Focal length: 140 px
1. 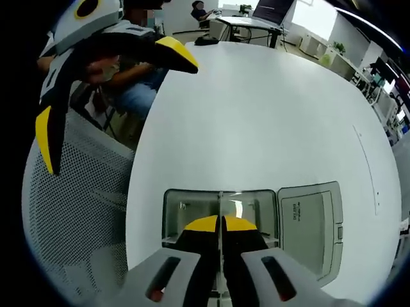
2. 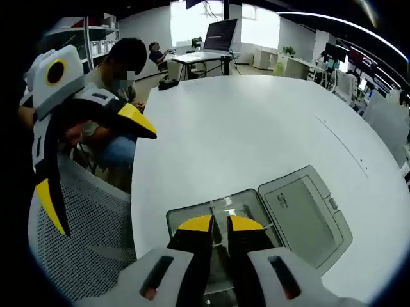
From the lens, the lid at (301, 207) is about six inches away.
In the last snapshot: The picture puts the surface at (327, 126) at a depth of fourteen inches.
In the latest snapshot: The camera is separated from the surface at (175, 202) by eight inches.
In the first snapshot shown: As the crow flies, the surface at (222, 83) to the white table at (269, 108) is five inches.
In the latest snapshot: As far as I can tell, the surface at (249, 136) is twelve inches from the camera.
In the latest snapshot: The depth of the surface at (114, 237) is six inches.
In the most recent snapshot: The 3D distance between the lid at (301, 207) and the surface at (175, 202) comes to eight inches.
